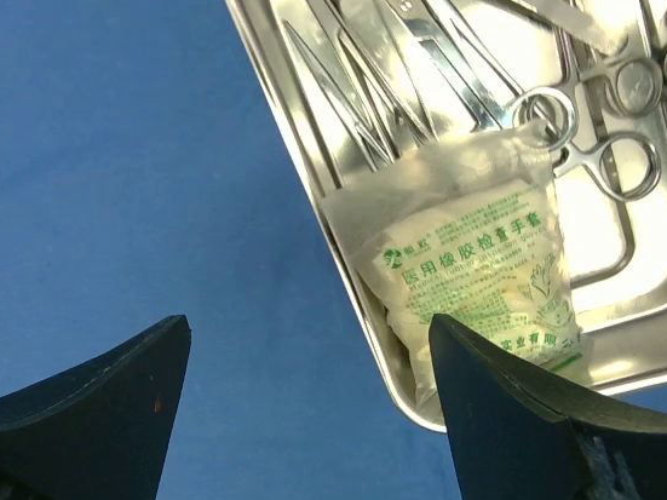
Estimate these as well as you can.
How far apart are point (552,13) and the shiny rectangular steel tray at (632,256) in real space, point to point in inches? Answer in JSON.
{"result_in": 4.5}

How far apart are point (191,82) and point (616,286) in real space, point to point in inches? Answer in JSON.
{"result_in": 9.0}

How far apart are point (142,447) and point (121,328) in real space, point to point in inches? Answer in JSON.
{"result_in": 7.1}

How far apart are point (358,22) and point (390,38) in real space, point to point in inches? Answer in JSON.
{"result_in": 0.6}

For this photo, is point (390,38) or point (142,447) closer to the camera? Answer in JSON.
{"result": "point (142,447)"}

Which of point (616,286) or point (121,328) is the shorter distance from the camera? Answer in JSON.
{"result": "point (616,286)"}

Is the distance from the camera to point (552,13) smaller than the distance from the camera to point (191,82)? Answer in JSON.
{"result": true}

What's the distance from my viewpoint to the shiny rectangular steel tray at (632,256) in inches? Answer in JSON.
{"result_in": 8.8}

